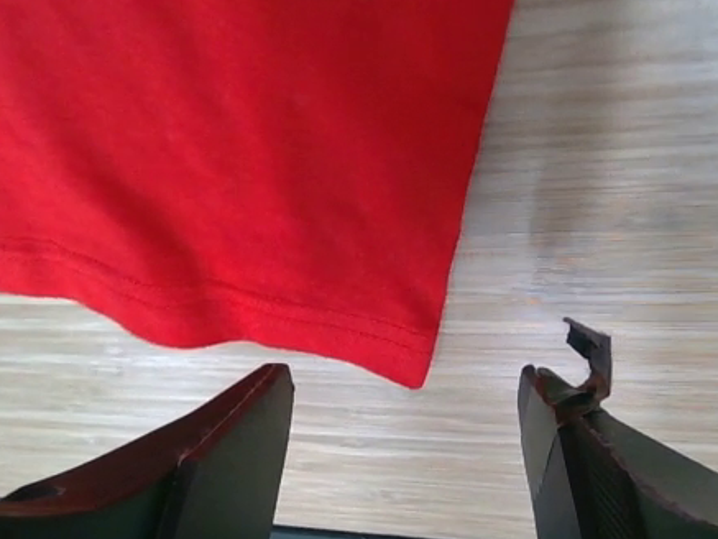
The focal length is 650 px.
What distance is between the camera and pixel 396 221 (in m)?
0.157

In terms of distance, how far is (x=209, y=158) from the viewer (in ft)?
0.523

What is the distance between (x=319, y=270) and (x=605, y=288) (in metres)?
0.074

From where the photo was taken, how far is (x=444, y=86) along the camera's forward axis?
0.438ft

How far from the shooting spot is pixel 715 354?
0.160 m

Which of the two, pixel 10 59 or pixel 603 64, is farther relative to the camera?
pixel 10 59

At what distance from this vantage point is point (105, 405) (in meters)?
0.248

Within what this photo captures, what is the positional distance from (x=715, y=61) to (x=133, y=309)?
15.8 cm

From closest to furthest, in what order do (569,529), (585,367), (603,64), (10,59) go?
(569,529)
(603,64)
(10,59)
(585,367)

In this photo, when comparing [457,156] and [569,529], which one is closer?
[569,529]

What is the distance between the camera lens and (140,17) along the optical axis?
0.140m

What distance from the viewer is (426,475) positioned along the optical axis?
8.94 inches

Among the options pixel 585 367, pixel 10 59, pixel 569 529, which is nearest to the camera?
pixel 569 529

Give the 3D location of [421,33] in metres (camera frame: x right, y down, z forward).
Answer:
(0.012, -0.046, 0.128)

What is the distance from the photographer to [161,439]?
0.099m

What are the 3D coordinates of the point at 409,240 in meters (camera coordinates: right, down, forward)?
(0.013, -0.007, 0.160)

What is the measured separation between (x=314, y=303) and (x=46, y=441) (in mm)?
166

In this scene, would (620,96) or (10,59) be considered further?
(10,59)

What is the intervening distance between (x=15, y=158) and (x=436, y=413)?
5.42 inches

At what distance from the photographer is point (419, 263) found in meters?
0.164

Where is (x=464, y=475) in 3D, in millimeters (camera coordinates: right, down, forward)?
(37, 73, 222)

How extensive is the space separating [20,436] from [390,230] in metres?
0.209

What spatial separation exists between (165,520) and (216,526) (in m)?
0.020
